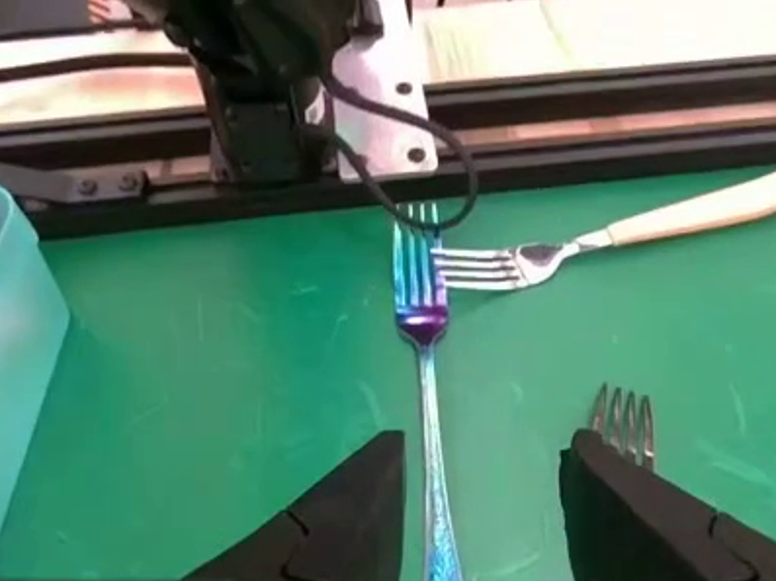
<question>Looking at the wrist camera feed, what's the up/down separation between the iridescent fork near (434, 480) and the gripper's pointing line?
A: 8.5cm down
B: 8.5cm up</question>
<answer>A</answer>
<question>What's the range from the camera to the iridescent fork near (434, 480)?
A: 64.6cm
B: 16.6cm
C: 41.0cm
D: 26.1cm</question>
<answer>D</answer>
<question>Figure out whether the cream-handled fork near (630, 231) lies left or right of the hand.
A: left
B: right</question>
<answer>B</answer>
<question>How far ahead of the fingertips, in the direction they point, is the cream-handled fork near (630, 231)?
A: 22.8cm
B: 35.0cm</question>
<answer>A</answer>
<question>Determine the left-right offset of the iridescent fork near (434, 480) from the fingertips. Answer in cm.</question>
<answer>0.6cm to the left.</answer>
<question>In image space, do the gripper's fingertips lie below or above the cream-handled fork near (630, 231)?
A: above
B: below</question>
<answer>B</answer>
